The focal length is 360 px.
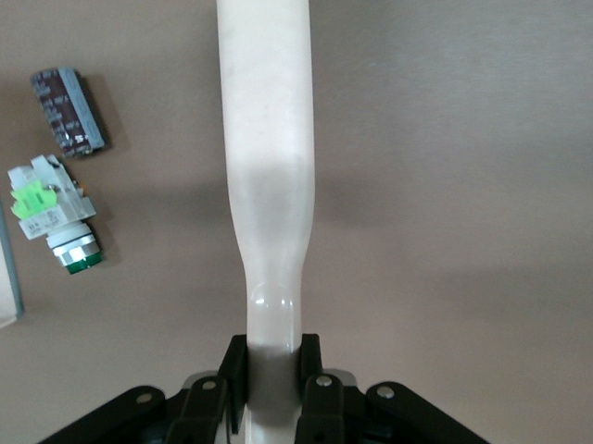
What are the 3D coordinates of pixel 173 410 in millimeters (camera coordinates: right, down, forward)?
(-39, 58, 111)

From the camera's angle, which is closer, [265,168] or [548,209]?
[265,168]

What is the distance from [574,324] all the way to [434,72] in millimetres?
186

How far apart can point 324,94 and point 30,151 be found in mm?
214

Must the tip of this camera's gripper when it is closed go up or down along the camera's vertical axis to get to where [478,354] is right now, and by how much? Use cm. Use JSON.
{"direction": "down", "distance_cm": 3.2}

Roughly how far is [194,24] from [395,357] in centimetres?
25.9

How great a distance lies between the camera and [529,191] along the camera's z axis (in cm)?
21.6

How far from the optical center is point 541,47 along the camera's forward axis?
0.197 meters

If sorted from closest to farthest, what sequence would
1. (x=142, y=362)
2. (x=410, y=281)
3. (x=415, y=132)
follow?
(x=415, y=132), (x=410, y=281), (x=142, y=362)

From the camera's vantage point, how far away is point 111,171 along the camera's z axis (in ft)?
0.821

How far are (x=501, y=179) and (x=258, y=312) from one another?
16.9cm

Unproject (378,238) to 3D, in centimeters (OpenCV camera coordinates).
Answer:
(5.2, 1.0, 23.6)

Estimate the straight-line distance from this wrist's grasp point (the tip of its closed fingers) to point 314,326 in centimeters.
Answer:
9.8

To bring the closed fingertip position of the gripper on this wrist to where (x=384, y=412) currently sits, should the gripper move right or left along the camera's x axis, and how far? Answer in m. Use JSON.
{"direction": "right", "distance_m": 0.035}

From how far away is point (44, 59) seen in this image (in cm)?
23.7

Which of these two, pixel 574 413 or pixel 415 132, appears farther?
pixel 574 413

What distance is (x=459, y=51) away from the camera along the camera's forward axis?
203mm

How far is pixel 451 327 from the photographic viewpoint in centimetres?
24.5

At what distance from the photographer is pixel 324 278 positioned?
0.814ft

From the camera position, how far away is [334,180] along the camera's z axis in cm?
23.1

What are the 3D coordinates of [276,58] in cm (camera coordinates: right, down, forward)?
(-0.8, -6.3, 13.6)

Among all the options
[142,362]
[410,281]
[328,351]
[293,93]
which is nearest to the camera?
[293,93]

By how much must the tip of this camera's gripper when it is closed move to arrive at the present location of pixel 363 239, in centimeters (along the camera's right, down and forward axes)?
(5.4, -4.9, 7.4)

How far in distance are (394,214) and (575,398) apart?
0.181 meters

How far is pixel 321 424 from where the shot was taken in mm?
89

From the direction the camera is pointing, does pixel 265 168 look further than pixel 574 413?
No

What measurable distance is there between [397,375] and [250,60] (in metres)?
0.230
